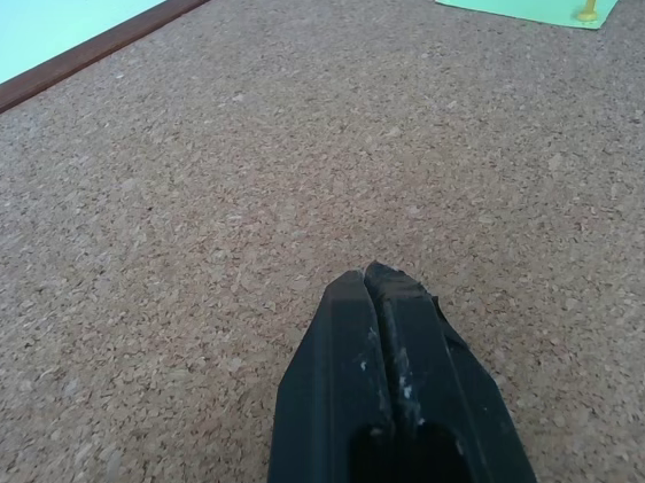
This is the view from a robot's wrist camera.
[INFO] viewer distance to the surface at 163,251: 12 cm
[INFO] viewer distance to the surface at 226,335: 11 cm
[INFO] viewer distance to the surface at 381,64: 18 cm
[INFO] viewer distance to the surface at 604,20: 18 cm
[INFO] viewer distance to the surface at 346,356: 7 cm
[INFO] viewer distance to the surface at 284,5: 22 cm
